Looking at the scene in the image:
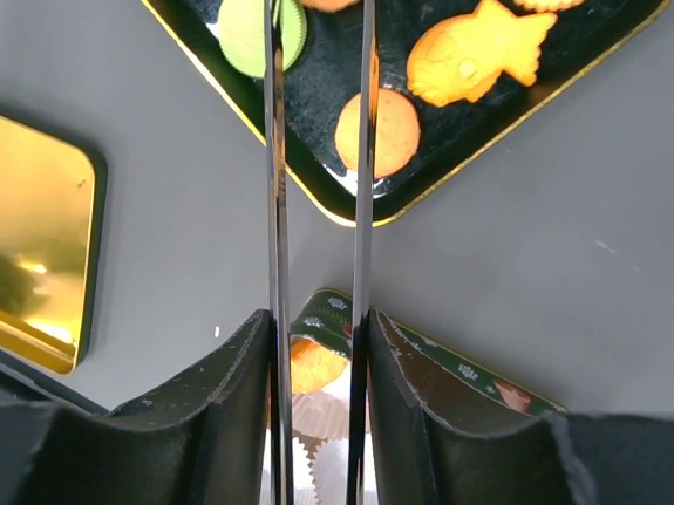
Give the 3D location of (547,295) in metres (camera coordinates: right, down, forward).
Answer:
(0.111, 0.023, 0.243)

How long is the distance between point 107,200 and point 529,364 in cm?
27.5

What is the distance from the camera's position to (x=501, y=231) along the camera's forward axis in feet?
0.780

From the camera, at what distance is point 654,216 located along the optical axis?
0.218m

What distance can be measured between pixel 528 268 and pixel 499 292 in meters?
0.019

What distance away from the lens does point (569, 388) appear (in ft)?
0.842

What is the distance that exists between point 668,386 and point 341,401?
0.176 meters

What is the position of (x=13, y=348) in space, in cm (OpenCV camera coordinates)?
(-24.5, 7.3, 34.0)

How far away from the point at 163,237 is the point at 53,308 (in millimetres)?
119

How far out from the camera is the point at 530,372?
0.849 feet

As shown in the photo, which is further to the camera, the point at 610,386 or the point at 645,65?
the point at 610,386

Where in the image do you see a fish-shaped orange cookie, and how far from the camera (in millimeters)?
(480,52), 197 millimeters

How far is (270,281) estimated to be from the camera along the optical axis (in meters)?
0.278

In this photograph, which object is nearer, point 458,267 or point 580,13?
point 580,13

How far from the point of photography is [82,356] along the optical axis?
0.337 meters

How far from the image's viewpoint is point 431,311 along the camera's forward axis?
26.1 centimetres

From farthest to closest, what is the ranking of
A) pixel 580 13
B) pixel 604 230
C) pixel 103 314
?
pixel 103 314, pixel 604 230, pixel 580 13

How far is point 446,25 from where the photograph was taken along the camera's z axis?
197mm
